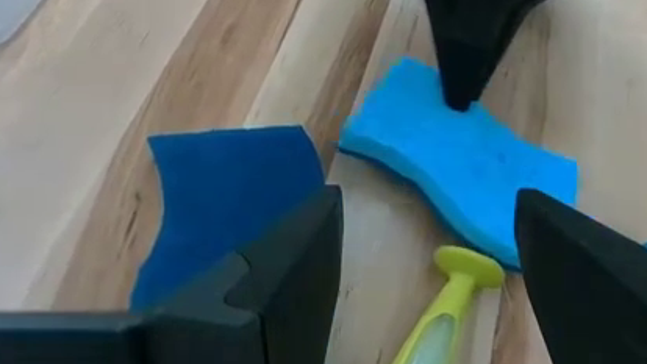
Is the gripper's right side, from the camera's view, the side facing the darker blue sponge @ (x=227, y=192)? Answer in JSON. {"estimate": "no"}
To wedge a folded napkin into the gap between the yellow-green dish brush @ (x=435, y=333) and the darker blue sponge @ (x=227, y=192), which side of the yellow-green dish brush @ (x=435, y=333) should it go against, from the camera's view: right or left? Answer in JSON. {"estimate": "left"}
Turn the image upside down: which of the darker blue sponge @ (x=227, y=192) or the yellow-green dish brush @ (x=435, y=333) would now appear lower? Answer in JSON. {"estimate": "the darker blue sponge"}
